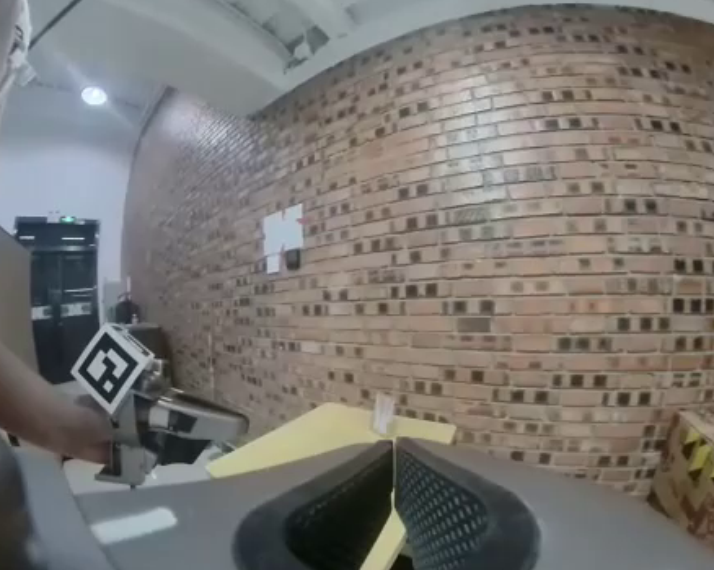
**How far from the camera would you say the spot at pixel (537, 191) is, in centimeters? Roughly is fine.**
roughly 64 centimeters

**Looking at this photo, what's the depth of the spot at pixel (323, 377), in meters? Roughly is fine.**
roughly 1.10 meters

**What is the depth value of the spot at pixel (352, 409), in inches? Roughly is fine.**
roughly 39 inches

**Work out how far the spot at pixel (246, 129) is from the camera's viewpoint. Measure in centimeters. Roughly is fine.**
roughly 154 centimeters

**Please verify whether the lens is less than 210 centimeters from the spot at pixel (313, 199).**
yep

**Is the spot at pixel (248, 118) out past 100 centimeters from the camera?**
yep

